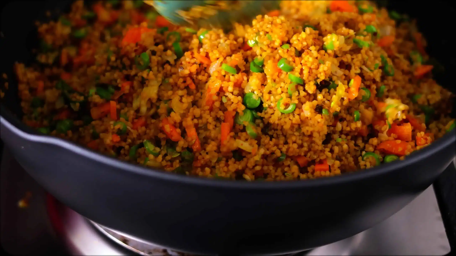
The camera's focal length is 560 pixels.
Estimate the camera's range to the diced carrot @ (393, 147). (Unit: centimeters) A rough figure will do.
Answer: 32
